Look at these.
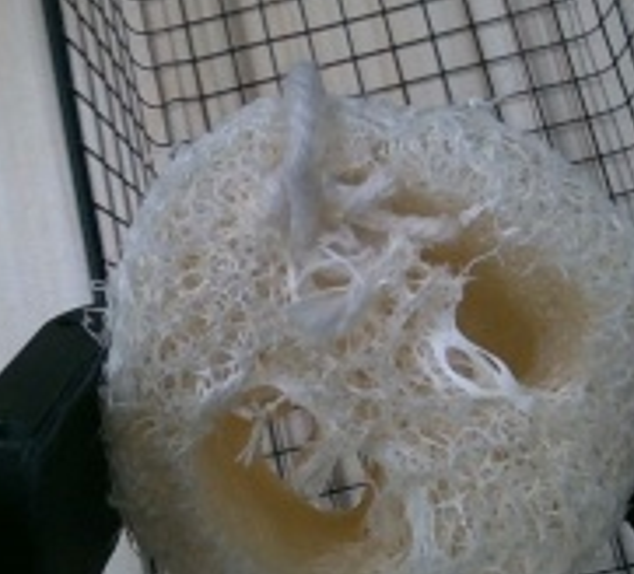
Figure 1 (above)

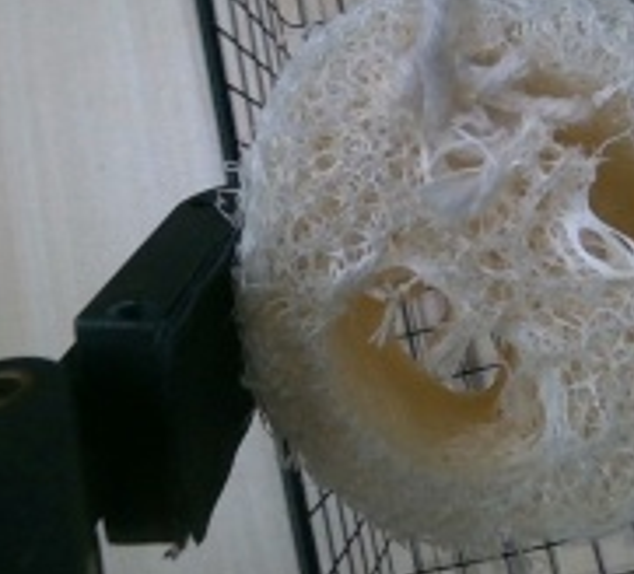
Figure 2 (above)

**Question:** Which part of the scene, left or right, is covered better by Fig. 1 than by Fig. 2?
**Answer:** Right.

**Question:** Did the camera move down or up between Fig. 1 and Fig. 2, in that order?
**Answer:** Down.

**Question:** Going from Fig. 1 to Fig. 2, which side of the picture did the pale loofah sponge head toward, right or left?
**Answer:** Right.

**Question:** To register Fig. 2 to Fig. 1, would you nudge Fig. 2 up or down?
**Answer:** Down.

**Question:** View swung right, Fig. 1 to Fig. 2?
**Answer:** No.

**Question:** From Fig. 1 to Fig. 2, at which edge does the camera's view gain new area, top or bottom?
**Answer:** Bottom.

